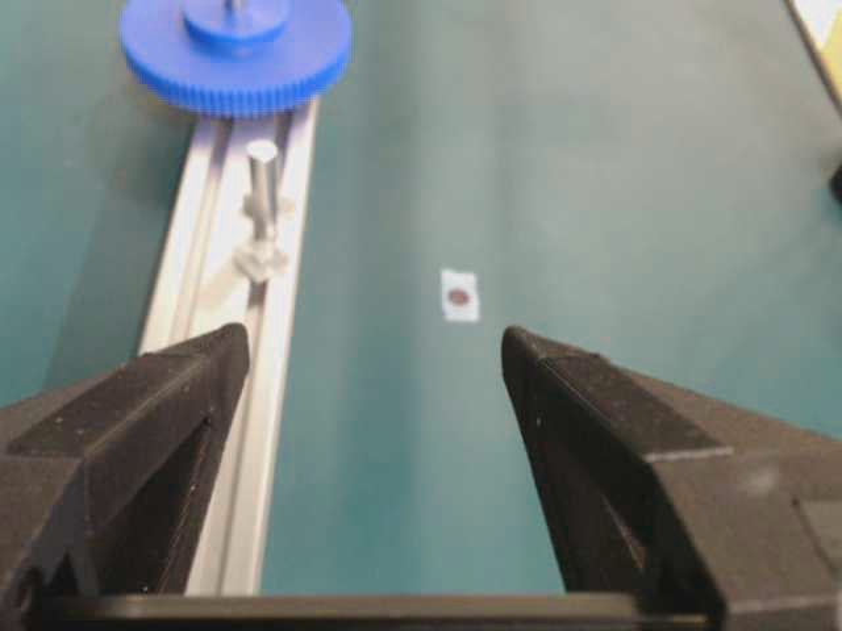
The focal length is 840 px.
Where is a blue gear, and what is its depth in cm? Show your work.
Pixel: (255, 59)
Opposite edges: (126, 59), (349, 59)
Apparent span = 349 − 126 = 223 px
Real span ≈ 11.7 cm
Depth = focal length × real span / apparent span = 840 × 11.7 / 223 = 44.1 cm
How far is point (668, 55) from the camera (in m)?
0.600
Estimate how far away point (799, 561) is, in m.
0.090
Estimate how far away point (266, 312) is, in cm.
38.5
